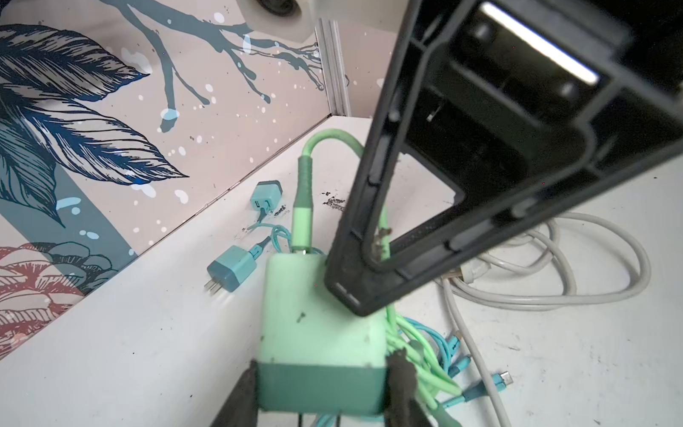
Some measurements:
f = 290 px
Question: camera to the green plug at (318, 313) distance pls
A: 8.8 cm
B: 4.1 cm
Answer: A

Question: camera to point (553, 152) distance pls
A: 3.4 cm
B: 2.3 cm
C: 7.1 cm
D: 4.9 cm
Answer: C

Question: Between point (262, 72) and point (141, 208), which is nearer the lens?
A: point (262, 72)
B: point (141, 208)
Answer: B

